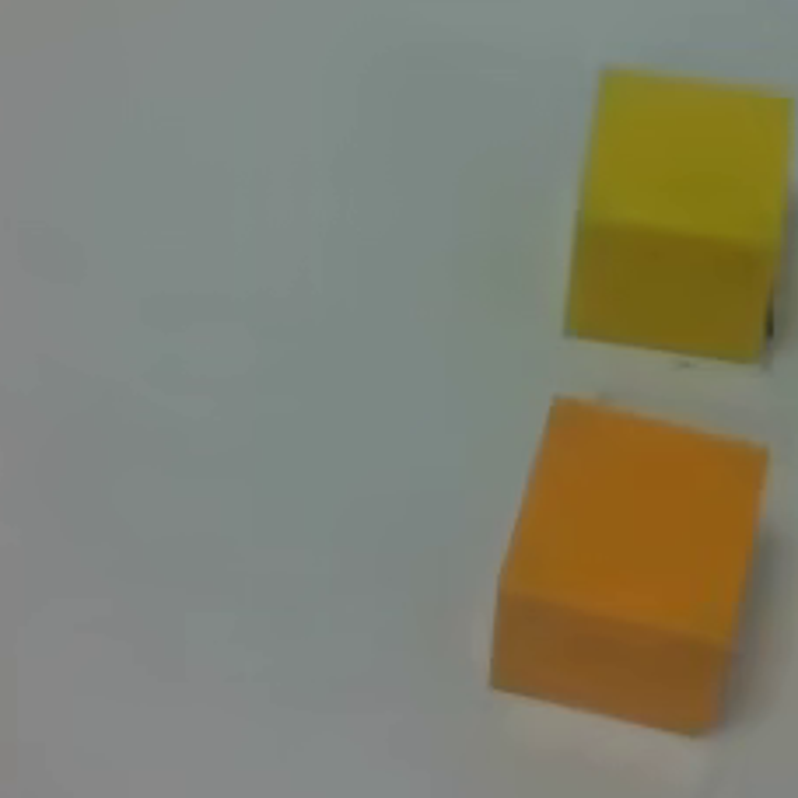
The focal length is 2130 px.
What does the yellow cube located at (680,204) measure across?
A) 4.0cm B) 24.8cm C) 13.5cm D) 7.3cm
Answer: A
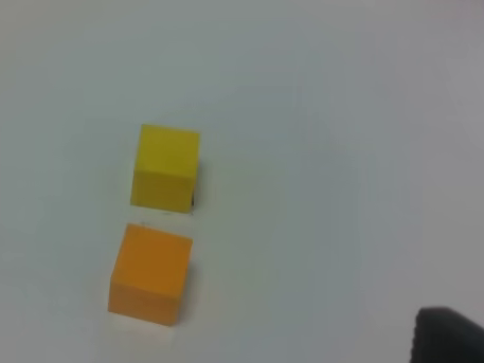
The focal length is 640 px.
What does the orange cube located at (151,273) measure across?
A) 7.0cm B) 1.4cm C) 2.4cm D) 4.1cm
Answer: D
